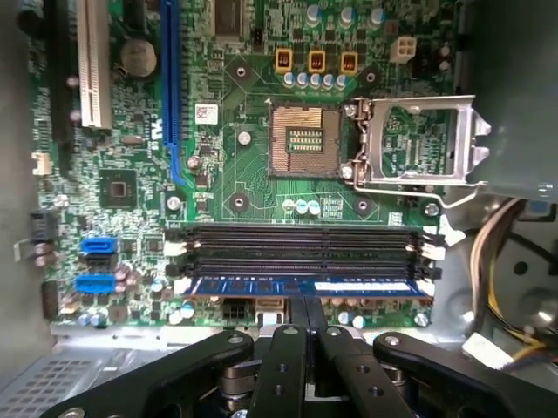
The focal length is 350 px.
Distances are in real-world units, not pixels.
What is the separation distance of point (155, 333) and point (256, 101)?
0.165 metres

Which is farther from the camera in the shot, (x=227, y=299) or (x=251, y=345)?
(x=227, y=299)

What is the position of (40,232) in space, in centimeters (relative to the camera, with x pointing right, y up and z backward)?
(-13.9, -1.1, -19.9)

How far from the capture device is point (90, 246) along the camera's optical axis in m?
0.201

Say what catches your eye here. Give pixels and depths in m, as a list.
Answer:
- ram (261, 286): 0.196 m
- open CPU socket (306, 139): 0.203 m

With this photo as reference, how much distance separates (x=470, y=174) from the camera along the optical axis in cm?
19.4

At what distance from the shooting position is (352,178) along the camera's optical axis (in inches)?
8.18

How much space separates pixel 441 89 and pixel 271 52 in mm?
102

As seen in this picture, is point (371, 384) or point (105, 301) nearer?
point (371, 384)

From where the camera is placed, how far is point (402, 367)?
10.2 cm

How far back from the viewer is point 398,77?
0.200m

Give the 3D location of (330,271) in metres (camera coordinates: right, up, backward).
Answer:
(0.031, -0.036, -0.210)

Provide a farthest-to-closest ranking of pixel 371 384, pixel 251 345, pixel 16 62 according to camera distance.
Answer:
pixel 16 62 → pixel 251 345 → pixel 371 384

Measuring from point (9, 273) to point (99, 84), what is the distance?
0.114 metres

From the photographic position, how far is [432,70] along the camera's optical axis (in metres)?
0.199

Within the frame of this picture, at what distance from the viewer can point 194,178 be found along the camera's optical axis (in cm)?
20.5

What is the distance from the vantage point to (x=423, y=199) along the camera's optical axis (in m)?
0.212

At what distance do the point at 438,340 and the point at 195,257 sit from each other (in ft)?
0.562
